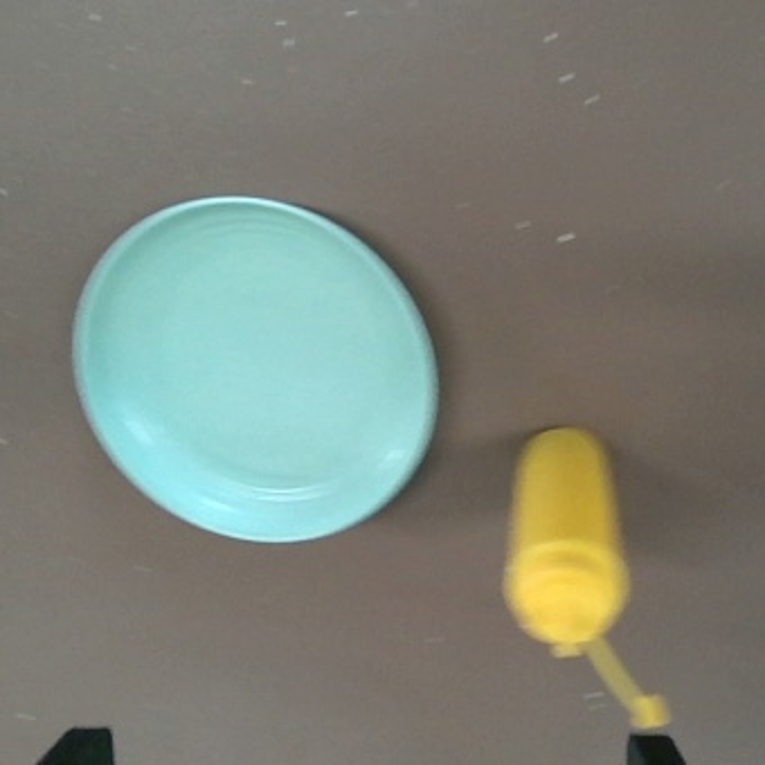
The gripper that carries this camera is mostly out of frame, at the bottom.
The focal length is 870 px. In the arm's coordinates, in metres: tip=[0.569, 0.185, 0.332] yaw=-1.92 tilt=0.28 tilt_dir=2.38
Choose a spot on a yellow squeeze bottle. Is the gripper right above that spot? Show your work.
Yellow squeeze bottle: pixel (563, 583)
Where the gripper would land: (482, 320)
Offset right in the picture: about 0.042 m
Offset up in the picture: about -0.074 m
Picture right, in the arm's axes = (cos(yaw), sin(yaw)) = (cos(-1.92), sin(-1.92)) = (-0.342, -0.940)
Picture up, in the arm's axes = (-sin(yaw), cos(yaw)) = (0.940, -0.342)
Move = offset right * picture right + offset up * picture up = 0.042 * (-0.342, -0.940) + (-0.074) * (0.940, -0.342) = (-0.084, -0.014) m
New position = tip + move = (0.569, 0.185) + (-0.084, -0.014) = (0.485, 0.171) m
Distance to move = sqrt((-0.084)^2 + (-0.014)^2) = 0.085 m
Lined up (within 0.02 m)? 0.085 >= 0.02, so no
